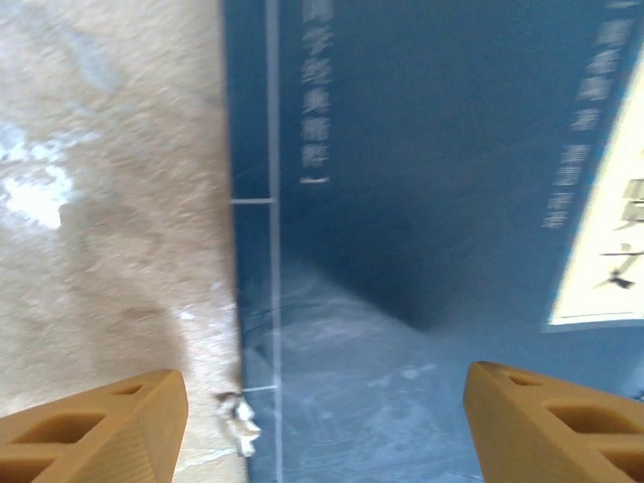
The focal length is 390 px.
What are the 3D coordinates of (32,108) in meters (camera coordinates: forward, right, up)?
(0.073, -0.054, 0.025)

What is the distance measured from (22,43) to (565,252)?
0.420 feet

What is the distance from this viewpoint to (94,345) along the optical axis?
0.094m

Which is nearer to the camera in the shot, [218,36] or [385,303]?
[218,36]

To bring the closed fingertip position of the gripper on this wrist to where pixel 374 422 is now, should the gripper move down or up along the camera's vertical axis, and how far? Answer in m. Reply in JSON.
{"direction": "down", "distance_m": 0.021}

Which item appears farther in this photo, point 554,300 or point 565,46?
point 554,300

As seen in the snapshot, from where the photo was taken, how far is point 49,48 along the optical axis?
0.071 metres

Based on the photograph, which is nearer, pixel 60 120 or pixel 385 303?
pixel 60 120

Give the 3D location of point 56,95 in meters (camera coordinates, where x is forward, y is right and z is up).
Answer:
(0.073, -0.049, 0.027)

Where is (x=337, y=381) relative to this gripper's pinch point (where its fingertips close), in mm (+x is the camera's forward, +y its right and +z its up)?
(15, 5, -5)

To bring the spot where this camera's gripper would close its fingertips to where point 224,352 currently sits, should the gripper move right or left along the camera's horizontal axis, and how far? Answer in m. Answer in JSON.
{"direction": "left", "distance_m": 0.025}

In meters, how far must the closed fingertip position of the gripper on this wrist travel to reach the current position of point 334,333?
0.013

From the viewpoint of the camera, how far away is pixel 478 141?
8.7cm

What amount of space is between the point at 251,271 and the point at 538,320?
82 mm

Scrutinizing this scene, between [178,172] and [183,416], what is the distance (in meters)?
0.058

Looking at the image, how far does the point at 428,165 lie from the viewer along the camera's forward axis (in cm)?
8.8

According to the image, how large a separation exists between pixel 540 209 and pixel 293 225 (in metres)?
0.062

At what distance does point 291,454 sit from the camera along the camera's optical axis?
0.402 feet

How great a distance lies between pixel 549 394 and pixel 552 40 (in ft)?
0.233

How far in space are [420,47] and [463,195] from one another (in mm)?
35

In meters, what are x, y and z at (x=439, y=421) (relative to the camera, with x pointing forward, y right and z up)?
(0.121, 0.038, -0.056)

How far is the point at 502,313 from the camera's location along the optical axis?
10.8 cm

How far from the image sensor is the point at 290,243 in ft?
0.290

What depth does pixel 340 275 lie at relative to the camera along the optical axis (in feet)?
0.310

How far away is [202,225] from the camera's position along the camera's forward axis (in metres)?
0.090
